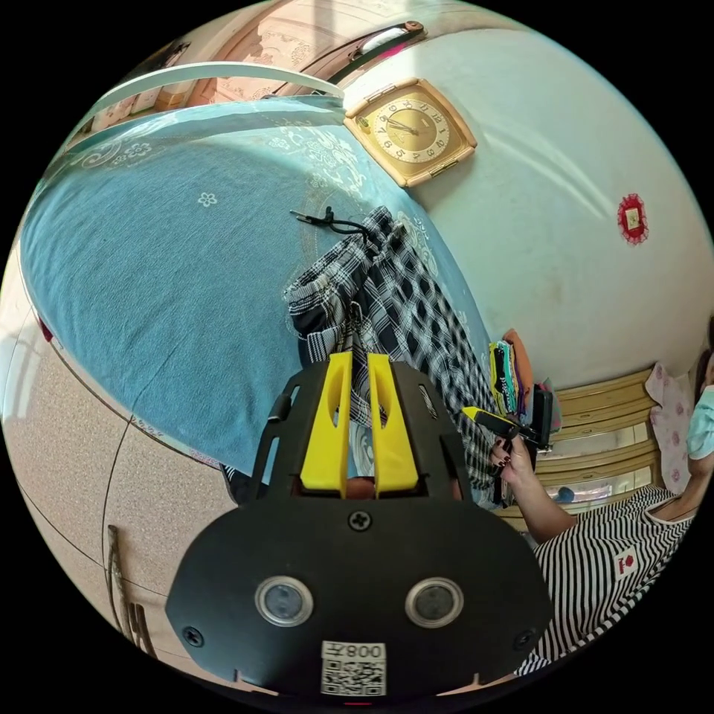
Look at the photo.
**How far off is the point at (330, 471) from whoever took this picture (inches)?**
Around 2.5 inches

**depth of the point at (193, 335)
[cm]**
Around 14.6 centimeters

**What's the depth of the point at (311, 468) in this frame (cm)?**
Around 6.5 centimeters

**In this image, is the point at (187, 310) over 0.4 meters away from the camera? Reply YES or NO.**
NO

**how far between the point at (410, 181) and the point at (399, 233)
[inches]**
Around 15.9 inches

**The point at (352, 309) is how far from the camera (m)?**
Around 0.262 meters

